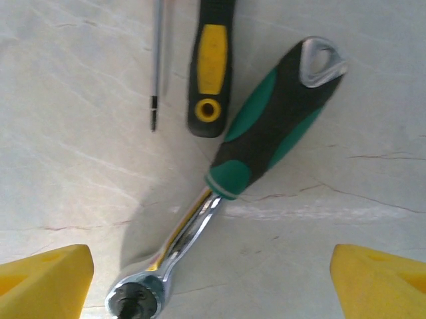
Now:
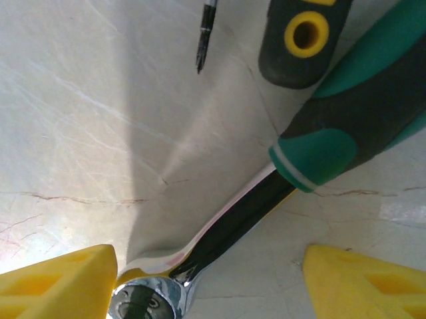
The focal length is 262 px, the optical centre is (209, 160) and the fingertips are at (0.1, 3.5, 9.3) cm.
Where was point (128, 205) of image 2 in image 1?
[118, 226]
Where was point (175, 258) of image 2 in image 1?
[154, 259]
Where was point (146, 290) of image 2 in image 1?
[136, 286]
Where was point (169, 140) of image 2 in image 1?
[141, 176]
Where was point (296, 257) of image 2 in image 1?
[242, 248]
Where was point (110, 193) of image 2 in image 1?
[104, 219]
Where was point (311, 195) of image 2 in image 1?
[240, 202]
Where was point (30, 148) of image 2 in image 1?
[43, 194]
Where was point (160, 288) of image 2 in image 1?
[145, 282]
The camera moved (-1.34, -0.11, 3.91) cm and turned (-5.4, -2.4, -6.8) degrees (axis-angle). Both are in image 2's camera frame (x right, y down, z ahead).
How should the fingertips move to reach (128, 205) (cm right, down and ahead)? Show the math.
Match in image 1: (118, 226)
Lens distortion: small
Without the rotation = (118, 226) rotated by (5.4, 2.4, 6.8) degrees = (126, 189)
Shift in y = 189 - 205 = -16 px
Pixels from centre = 189 - 160 = 29 px
Depth = (focal length * move down - pixels from centre * move ahead) / shift = (262 * (-0.11) - 29 * 3.91) / (-16) = (-28.82 - 113.39) / (-16) = -142.21 / (-16) = 8.9 cm
Right of the camera = (x - centre x) * depth / focal length = (128 - 209) * 8.9 / 262 = -2.8 cm
Down from the camera = (y - centre y) * depth / focal length = (205 - 160) * 8.9 / 262 = 1.5 cm
Offset = (right, down, depth) - fingertips = (-2.8, 1.5, 8.9) - (0.1, 3.5, 9.3) = (-2.9, -2.0, -0.4) cm
Would the fingertips close on that exact spot? no
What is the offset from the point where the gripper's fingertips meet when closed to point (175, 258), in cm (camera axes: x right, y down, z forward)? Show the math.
Match in image 1: (154, 259)
Lens distortion: small
Without the rotation = (154, 259) rotated by (5.4, 2.4, 6.8) degrees = (157, 225)
Shift in y = 225 - 258 = -33 px
Pixels from centre = 225 - 160 = 65 px
Depth = (focal length * move down - pixels from centre * move ahead) / shift = (262 * (-0.11) - 65 * 3.91) / (-33) = (-28.82 - 254.15) / (-33) = -282.97 / (-33) = 8.6 cm
Right of the camera = (x - centre x) * depth / focal length = (175 - 209) * 8.6 / 262 = -1.1 cm
Down from the camera = (y - centre y) * depth / focal length = (258 - 160) * 8.6 / 262 = 3.2 cm
Offset = (right, down, depth) - fingertips = (-1.1, 3.2, 8.6) - (0.1, 3.5, 9.3) = (-1.2, -0.3, -0.7) cm
Would the fingertips close on that exact spot? yes
